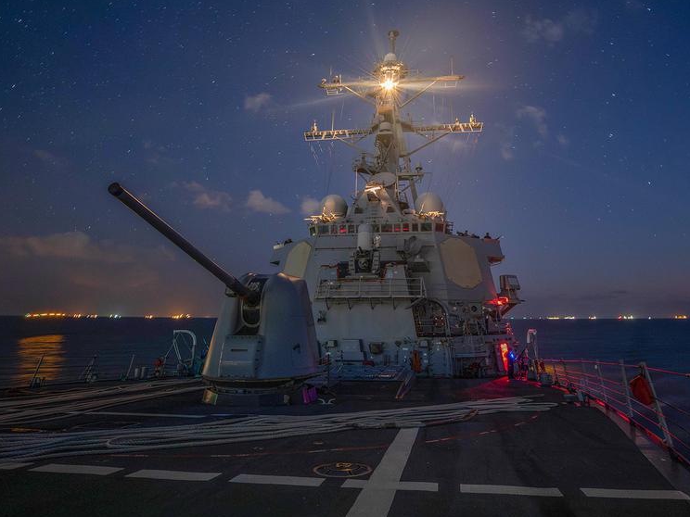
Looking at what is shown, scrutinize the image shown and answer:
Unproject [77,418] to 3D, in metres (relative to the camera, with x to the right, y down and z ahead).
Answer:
(-4.38, 2.63, 6.96)

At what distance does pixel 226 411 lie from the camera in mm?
7569

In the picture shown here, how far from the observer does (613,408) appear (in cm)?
806

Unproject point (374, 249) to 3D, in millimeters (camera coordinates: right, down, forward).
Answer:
(1243, -354, 17328)

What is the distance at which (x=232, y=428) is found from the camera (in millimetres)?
5941

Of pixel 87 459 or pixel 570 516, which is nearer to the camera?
pixel 570 516

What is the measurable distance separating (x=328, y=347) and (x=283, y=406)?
869 centimetres

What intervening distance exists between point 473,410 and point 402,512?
478 cm

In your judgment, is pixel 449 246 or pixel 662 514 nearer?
pixel 662 514

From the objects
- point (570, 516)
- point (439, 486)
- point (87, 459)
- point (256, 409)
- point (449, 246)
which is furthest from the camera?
point (449, 246)

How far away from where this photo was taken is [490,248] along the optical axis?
20.8 m

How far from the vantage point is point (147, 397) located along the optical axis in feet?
31.2

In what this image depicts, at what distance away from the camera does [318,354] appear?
948cm

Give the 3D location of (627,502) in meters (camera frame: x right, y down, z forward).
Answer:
(2.36, 2.05, 3.40)

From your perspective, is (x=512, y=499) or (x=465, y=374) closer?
(x=512, y=499)

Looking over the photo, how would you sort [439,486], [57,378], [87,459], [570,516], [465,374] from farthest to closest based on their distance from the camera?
[57,378] > [465,374] > [87,459] > [439,486] > [570,516]

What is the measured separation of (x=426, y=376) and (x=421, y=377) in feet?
1.16

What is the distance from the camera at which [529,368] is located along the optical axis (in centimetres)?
1549

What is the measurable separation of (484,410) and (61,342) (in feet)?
309

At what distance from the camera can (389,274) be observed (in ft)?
56.8

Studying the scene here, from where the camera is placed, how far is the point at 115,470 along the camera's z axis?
163 inches

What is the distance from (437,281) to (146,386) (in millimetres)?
11728

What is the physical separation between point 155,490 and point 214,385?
5.03 metres
